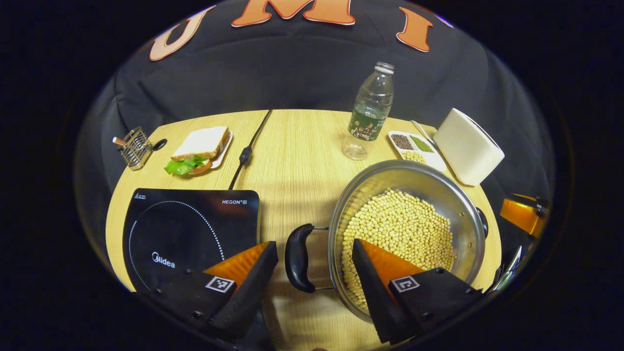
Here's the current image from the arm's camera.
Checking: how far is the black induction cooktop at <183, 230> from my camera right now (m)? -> Maybe 0.152 m.
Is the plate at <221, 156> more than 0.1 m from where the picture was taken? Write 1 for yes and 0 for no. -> 1
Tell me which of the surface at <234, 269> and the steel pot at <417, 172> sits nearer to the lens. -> The surface at <234, 269> is in front.
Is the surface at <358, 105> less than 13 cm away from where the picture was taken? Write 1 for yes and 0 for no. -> 0
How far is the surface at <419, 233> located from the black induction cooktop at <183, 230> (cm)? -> The distance is about 35.9 cm.
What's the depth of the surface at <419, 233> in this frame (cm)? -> About 20.4 cm.
